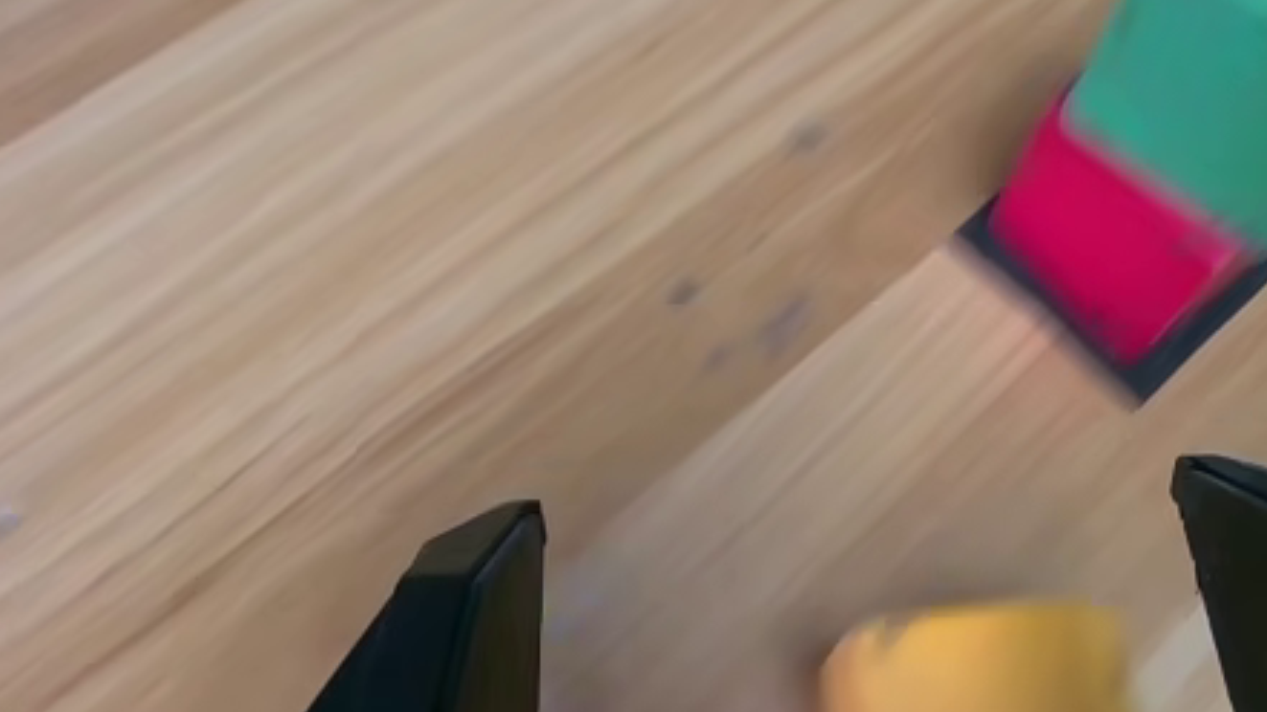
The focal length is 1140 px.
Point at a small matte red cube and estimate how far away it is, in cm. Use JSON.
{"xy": [1121, 254], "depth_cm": 19.7}
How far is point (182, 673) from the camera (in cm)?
18.4
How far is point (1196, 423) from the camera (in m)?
0.210
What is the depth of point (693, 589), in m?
0.194
